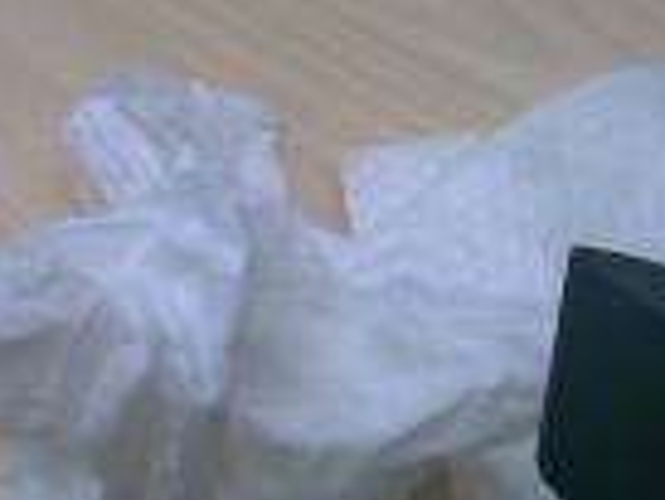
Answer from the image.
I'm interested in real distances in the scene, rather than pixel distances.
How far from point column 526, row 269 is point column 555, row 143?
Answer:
2.0cm
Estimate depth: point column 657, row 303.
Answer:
9.2cm
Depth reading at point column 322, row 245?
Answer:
17.0cm
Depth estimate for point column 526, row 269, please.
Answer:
16.4cm
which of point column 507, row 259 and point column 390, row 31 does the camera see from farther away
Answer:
point column 390, row 31
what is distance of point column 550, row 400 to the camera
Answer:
11.1cm
